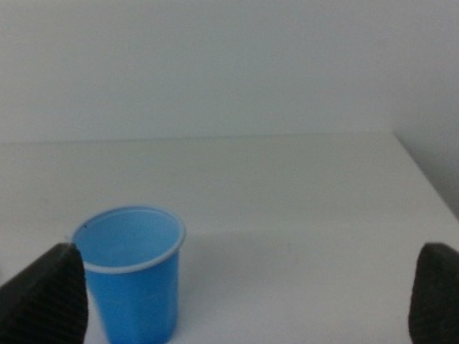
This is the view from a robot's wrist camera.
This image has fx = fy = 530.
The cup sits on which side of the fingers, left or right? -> Left.
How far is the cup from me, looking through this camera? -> 0.310m.
